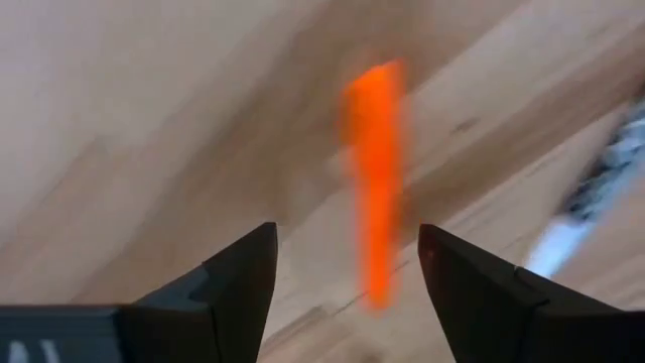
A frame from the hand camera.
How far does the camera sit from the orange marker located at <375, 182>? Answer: 11.0 centimetres
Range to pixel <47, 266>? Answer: 12.5 centimetres
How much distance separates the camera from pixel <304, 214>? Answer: 11.5 centimetres
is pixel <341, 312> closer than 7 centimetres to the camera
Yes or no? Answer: No
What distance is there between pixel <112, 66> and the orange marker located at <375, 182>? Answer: 8.8 centimetres
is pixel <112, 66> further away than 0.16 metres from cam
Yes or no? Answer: No
